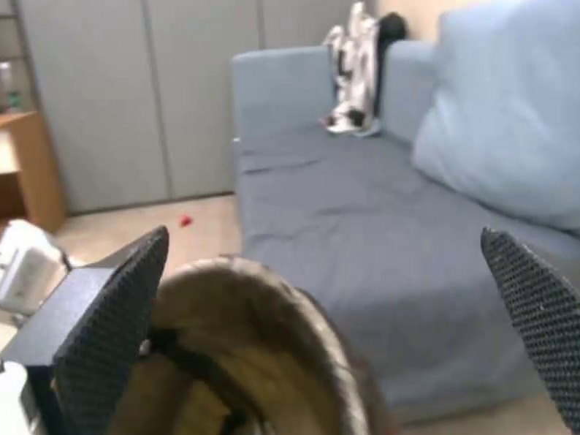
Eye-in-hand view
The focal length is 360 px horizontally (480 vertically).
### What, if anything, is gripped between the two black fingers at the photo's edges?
Nothing is gripped, as the fingers are wide apart.

### Could you estimate how far the red scrap at (185, 221) is from the camera? Answer in meters.
1.76

### depth from camera for the spot at (230, 235)
Answer in meters.
1.61

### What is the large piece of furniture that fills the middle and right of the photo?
It is a blue-grey sofa.

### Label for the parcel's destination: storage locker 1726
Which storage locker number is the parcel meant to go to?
The parcel should go to storage locker 1726.

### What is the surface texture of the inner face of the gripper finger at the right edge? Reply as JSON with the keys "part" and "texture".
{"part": "right gripper finger", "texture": "fine raised bumps"}

